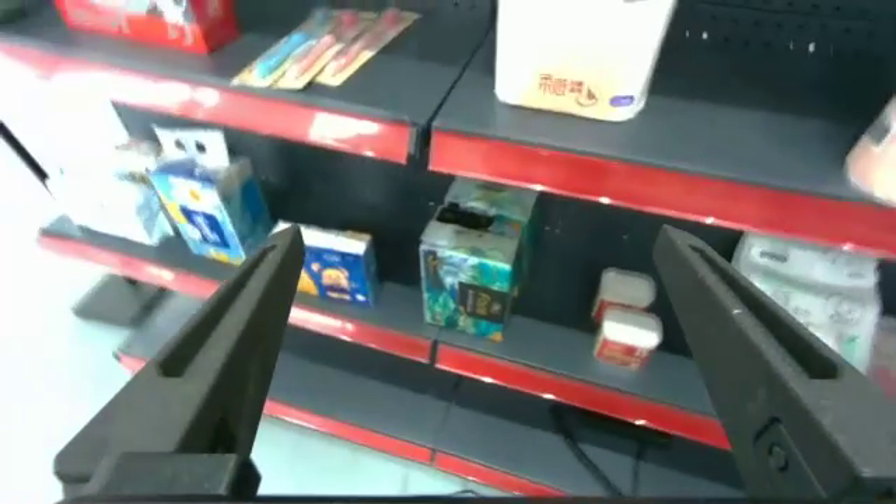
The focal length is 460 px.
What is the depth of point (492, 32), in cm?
61.0
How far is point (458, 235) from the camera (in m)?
0.641
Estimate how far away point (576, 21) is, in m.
0.420
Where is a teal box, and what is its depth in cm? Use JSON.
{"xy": [213, 198], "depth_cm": 70.8}
